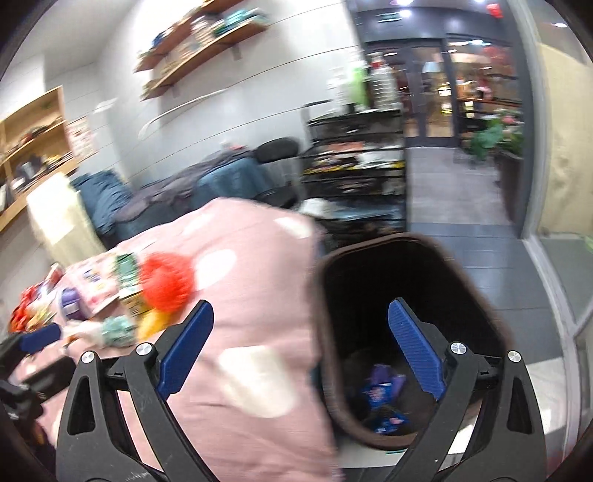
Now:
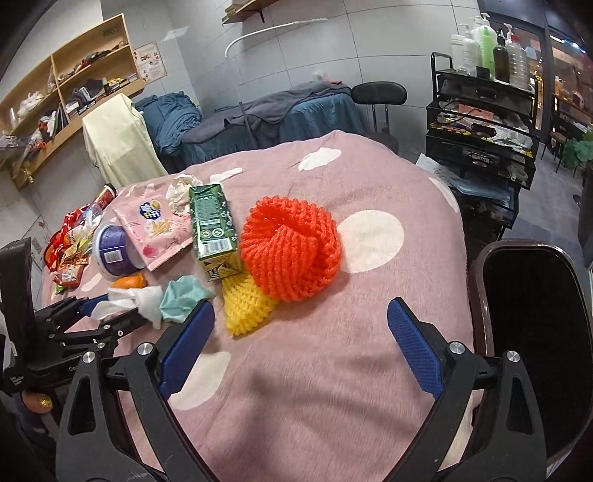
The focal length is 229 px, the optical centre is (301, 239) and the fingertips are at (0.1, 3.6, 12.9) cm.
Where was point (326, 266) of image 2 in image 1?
[180, 287]
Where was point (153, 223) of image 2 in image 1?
[95, 283]
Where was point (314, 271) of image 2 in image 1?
[174, 292]
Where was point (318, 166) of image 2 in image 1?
[194, 230]
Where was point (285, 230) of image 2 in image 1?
[157, 270]
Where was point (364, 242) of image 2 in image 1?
[209, 271]
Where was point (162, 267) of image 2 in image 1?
[103, 312]
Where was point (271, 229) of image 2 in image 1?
[153, 272]
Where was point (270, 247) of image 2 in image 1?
[152, 282]
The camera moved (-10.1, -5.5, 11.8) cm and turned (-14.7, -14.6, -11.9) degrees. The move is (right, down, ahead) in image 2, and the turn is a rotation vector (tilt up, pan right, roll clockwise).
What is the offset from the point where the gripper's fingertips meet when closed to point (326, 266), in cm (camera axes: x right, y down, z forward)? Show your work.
Same point in image 1: (180, 287)
Lens distortion: too large to triangulate
Estimated depth ≈ 16.8 cm
Right of the camera = (x - centre x) · depth / focal length = (326 - 301) · 16.8 / 229 = 1.8 cm
Down from the camera = (y - centre y) · depth / focal length = (266 - 239) · 16.8 / 229 = 2.0 cm
From the fingertips = (right, down, depth) - fingertips = (1.8, 2.0, 16.8) - (0.1, 3.6, 12.9) = (1.7, -1.6, 3.9) cm
Would closing now pinch that exact spot? no
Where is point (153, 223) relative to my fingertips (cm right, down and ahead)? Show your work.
Same point in image 1: (95, 283)
Lens distortion: too large to triangulate
Estimated depth ≈ 26.7 cm
Right of the camera ≈ -20.4 cm
Down from the camera ≈ -2.3 cm
From the fingertips = (right, down, depth) - fingertips = (-20.4, -2.3, 26.7) - (0.1, 3.6, 12.9) = (-20.5, -5.9, 13.8) cm
Would closing now pinch that exact spot? no
